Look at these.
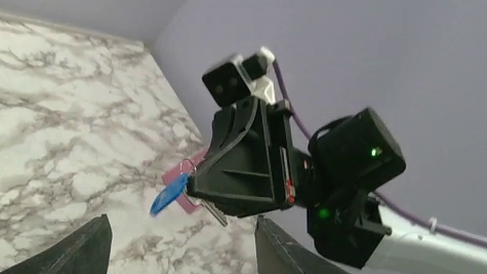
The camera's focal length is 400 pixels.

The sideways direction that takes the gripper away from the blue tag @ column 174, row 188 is right.
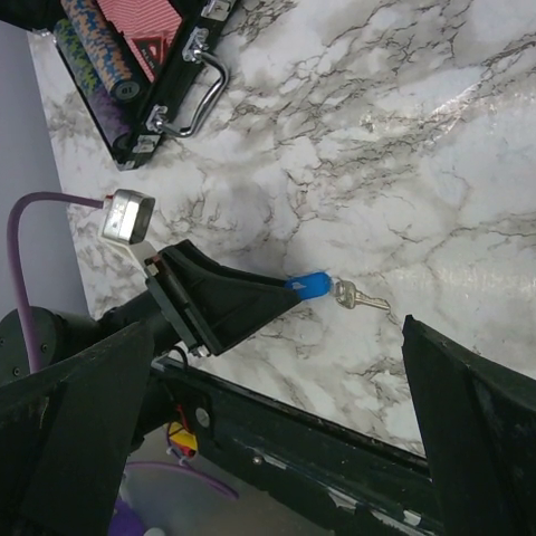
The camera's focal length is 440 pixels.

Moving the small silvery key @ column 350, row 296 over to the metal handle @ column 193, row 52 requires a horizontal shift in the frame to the left.
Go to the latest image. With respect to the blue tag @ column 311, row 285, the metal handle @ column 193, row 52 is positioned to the left in the frame.
